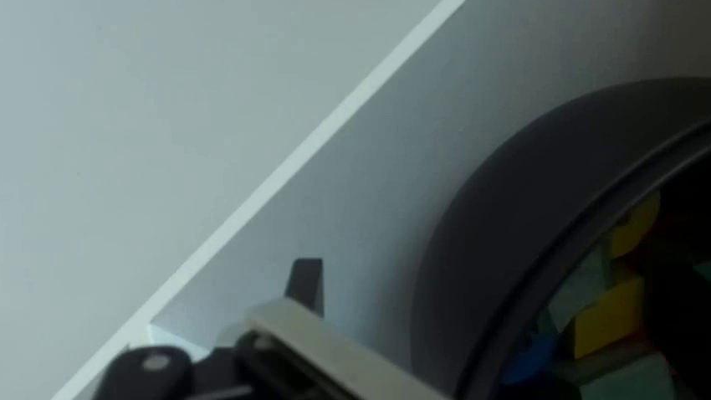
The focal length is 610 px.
Say how far the spot at pixel (301,165) is from the spot at pixel (705,131).
1. 6.7 cm
2. 9.7 cm
2
Of the two, the spot at pixel (331,140) and the spot at pixel (98,183), which one is farther back?
1. the spot at pixel (331,140)
2. the spot at pixel (98,183)
2
What's farther from the viewpoint: the spot at pixel (301,165) or the spot at pixel (705,131)?
1. the spot at pixel (705,131)
2. the spot at pixel (301,165)
2
I'm trying to tell which is farther from the camera, the spot at pixel (484,61) or the spot at pixel (259,346).
1. the spot at pixel (484,61)
2. the spot at pixel (259,346)
1
Camera-to-spot at pixel (263,149) range?
1. 15.1 cm
2. 45.0 cm
3. 77.8 cm
4. 26.1 cm
4
